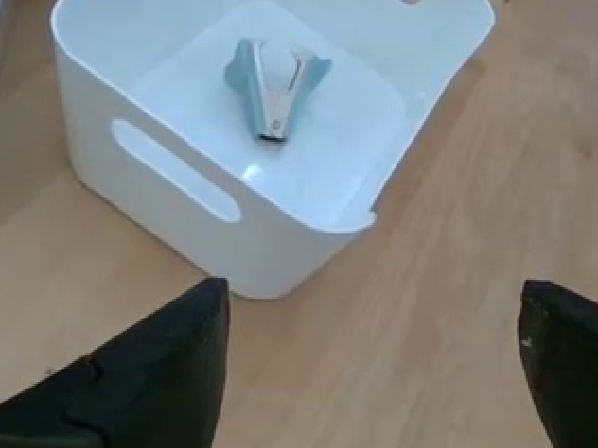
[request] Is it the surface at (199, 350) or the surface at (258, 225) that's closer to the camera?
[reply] the surface at (199, 350)
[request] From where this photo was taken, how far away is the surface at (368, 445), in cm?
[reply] 25.9cm
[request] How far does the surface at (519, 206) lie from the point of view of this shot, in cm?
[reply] 36.3cm
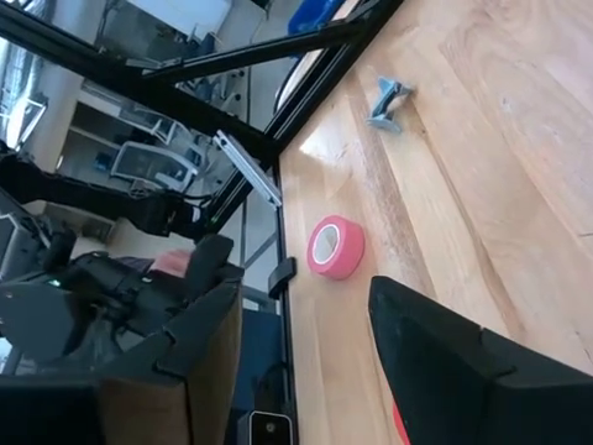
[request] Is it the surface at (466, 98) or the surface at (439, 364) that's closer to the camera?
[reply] the surface at (439, 364)
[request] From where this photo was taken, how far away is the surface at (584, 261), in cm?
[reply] 23.2cm
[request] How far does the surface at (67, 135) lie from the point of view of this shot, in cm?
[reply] 397.3cm
